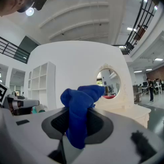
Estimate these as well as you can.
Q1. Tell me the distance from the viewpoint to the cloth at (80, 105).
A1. Close to 8.2 cm.

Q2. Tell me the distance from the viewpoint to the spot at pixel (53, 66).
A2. Close to 115.7 cm.

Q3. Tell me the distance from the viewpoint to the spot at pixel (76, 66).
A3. Close to 108.0 cm.

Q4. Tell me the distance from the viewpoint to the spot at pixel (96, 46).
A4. Close to 106.2 cm.

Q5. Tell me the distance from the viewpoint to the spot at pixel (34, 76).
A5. Close to 109.8 cm.

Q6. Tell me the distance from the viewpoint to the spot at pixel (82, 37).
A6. Close to 358.4 cm.

